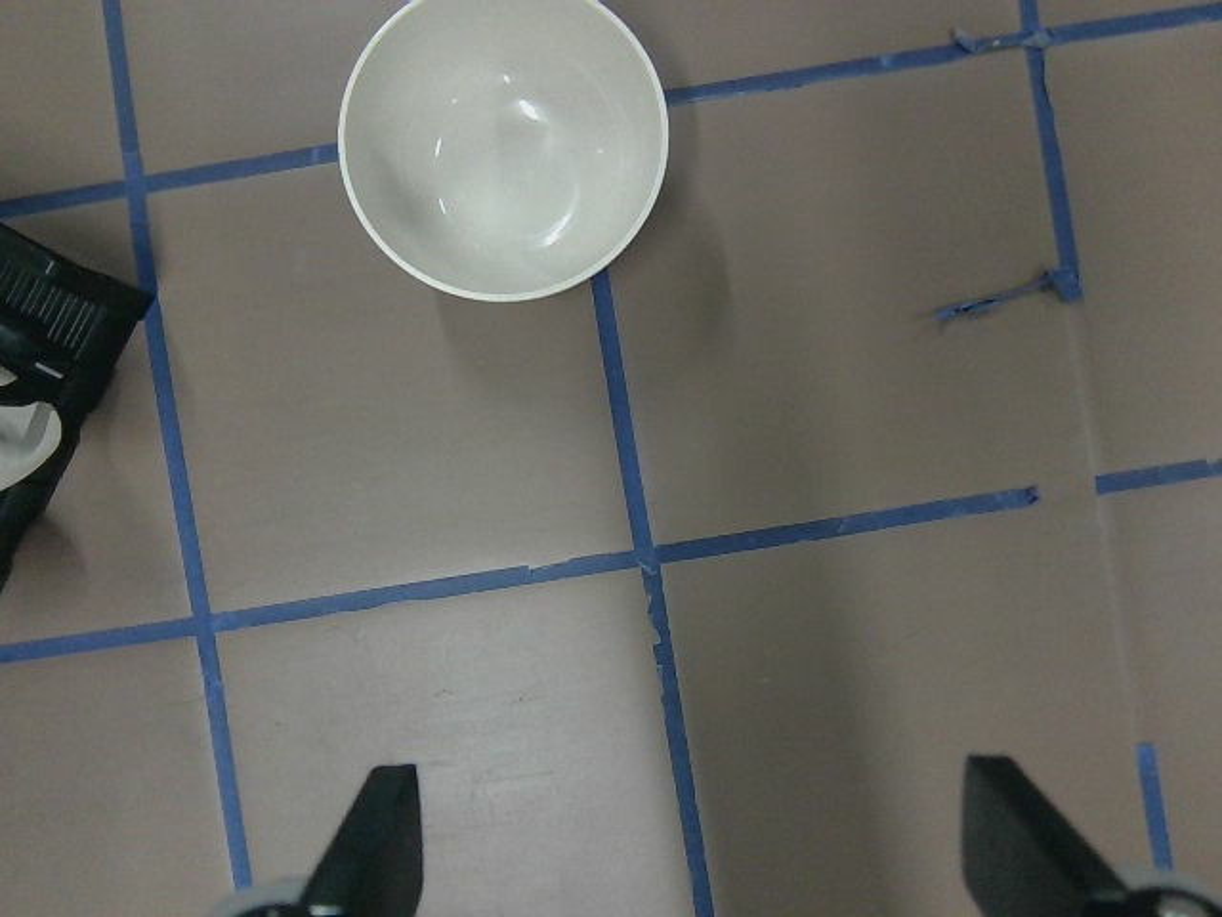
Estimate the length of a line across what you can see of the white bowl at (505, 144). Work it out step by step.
Real size ≈ 15.6 cm
Edges: (338, 151), (667, 151)
Apparent size = 667 - 338 = 329 px
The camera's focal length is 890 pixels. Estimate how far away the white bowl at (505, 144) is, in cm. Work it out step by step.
Distance = focal length · real size / apparent size = 890 · 15.6 / 329 = 42.2 cm
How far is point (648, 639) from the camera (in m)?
0.48
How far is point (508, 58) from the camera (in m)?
0.45
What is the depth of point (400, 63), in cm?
42.8
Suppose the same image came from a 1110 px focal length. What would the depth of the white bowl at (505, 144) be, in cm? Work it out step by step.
Distance = focal length · real size / apparent size = 1110 · 15.6 / 329 = 52.6 cm
